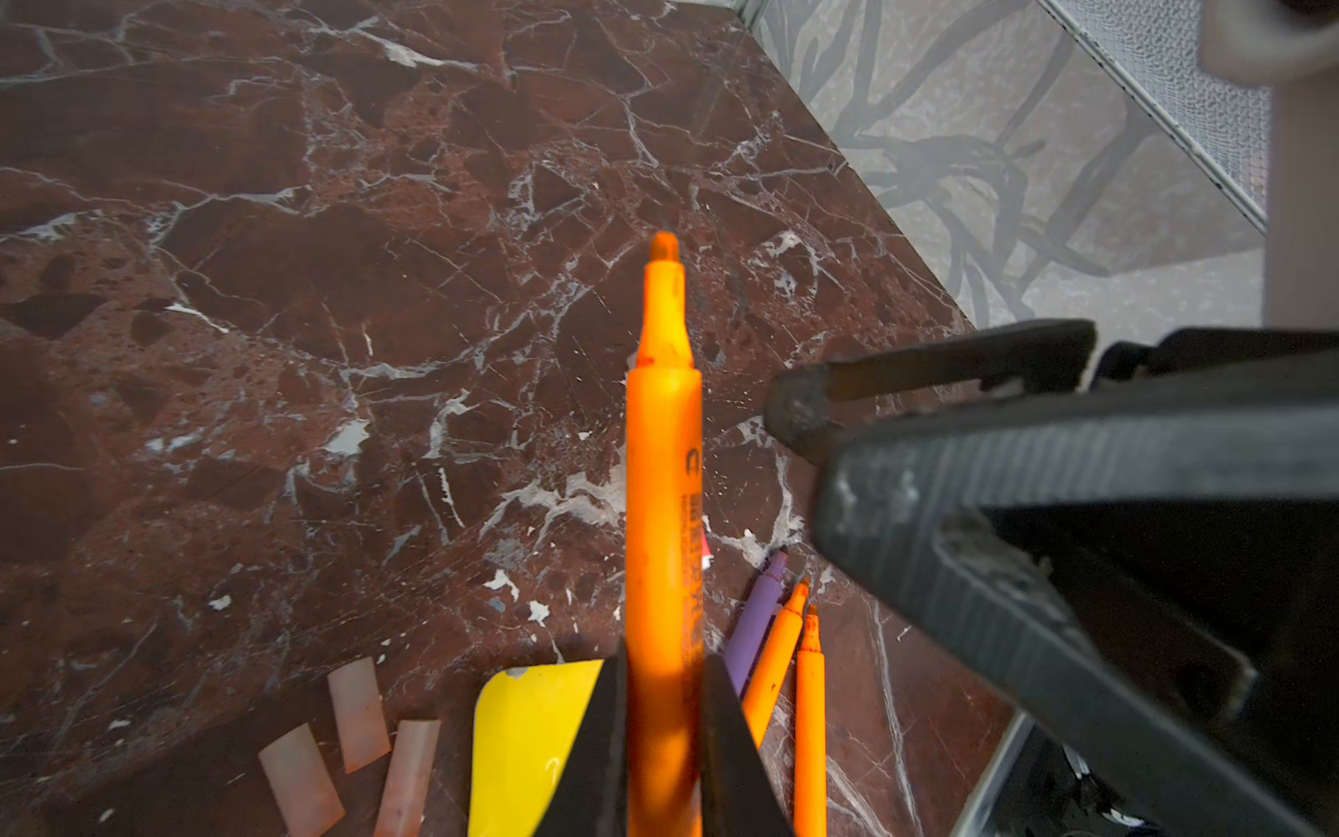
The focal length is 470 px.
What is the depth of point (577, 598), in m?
0.245
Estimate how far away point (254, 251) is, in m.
0.255
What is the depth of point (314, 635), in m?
0.199
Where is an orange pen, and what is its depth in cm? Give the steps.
Position in the image: (662, 626)
Opposite edges: (625, 535), (701, 534)
Span in the image = √((701 - 625)² + (535 - 534)²) = 76 px
True span ≈ 1.4 cm
Depth = focal length · true span / span in the image = 470 · 1.4 / 76 = 8.7 cm
